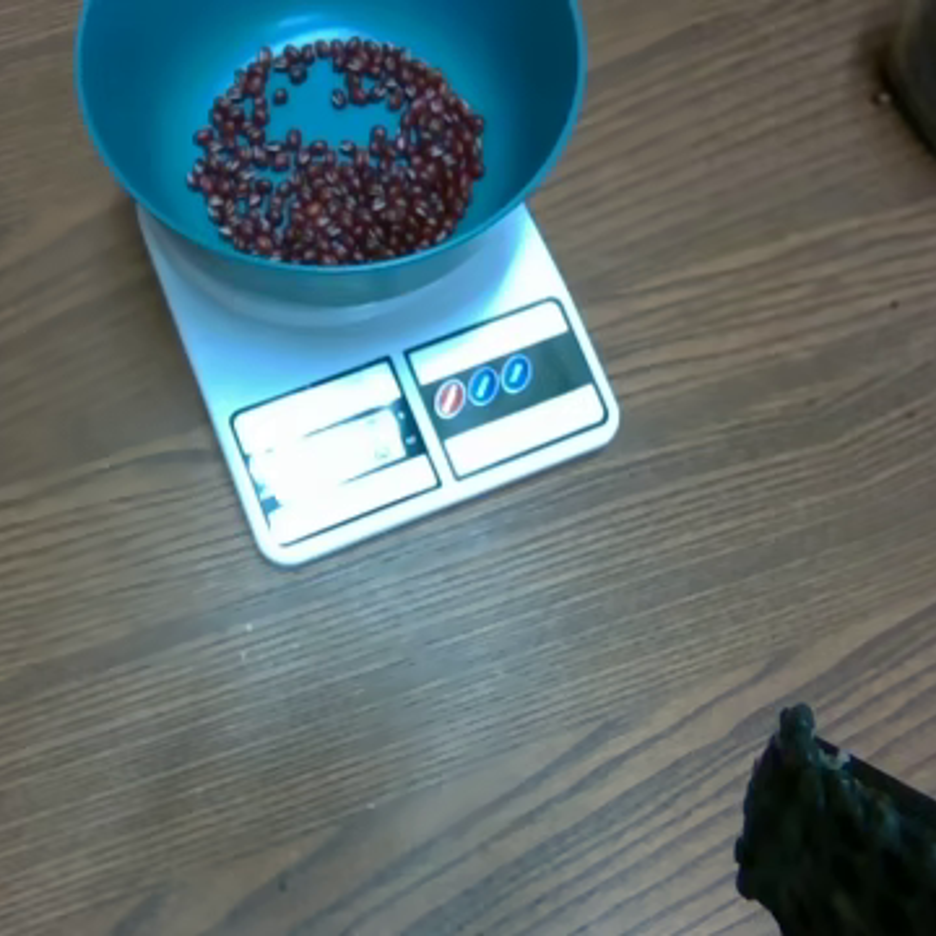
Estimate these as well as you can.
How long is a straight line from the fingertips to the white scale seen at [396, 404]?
approx 24.2 centimeters
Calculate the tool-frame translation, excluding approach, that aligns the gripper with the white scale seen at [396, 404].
1.3 centimeters right, 5.0 centimeters down
